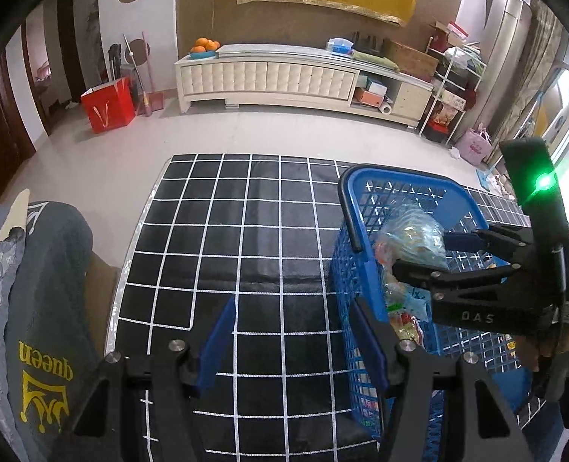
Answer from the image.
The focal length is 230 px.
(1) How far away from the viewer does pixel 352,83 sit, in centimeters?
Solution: I'd say 122.1 centimeters.
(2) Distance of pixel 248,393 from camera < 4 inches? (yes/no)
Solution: No
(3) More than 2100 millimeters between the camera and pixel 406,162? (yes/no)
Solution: No
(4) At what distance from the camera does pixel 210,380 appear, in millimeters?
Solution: It's about 70 millimeters away.
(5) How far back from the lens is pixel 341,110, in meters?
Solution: About 1.392 meters.
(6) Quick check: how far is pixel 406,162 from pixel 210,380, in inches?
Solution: My estimate is 56.8 inches.
